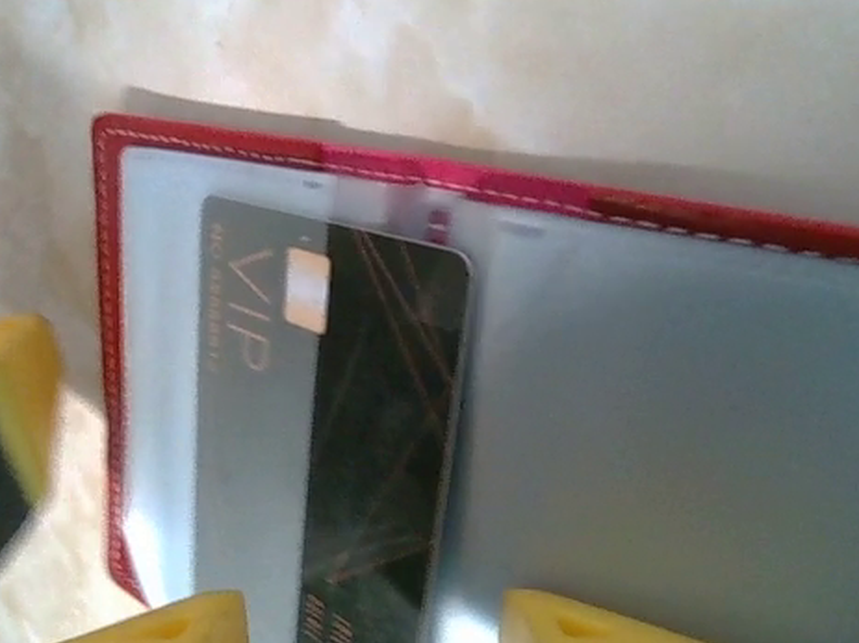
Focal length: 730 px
To slide the card holder at pixel (704, 436) toward the centre of the photo, which side of it should I push, left or right?
1: left 2: right
=> 2: right
In normalised coordinates running from -1 at the left edge to +1 at the right edge, is the card holder at pixel (704, 436)'s horizontal coordinate positive or negative?
1: positive 2: negative
=> 1: positive
